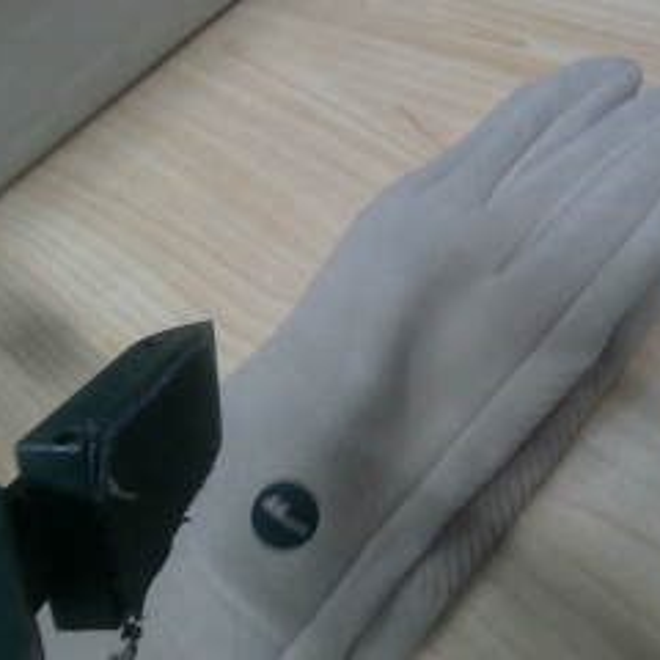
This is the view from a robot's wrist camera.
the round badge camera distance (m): 0.13
